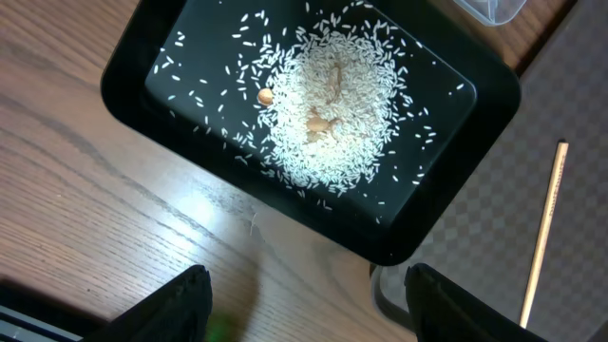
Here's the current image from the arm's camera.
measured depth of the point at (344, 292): 31.4cm
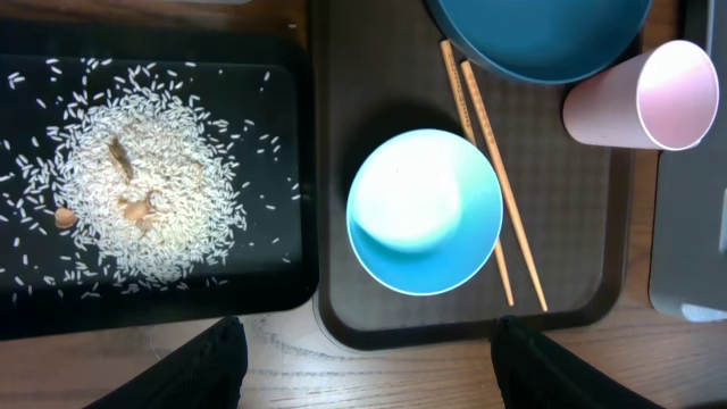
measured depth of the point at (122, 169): 25.6cm
